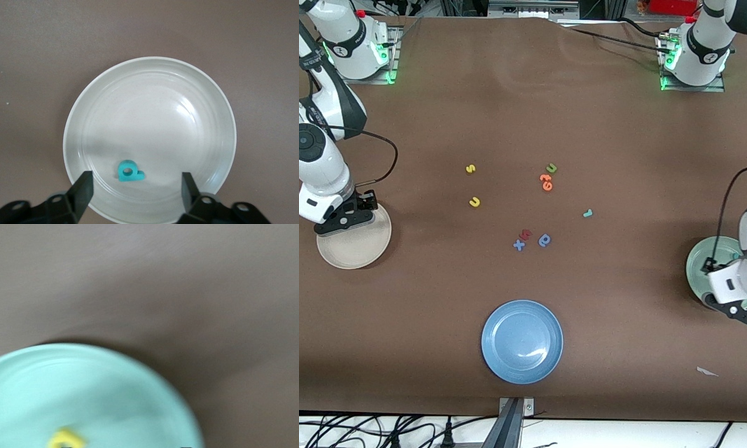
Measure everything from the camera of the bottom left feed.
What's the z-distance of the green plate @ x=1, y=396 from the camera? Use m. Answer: 0.197m
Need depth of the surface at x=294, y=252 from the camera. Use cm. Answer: 18.9cm
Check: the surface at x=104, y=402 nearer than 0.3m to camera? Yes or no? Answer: yes
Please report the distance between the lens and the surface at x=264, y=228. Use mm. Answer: 186mm
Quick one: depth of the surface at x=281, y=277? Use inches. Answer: 7.6in
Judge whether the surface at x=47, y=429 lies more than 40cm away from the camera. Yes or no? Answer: no
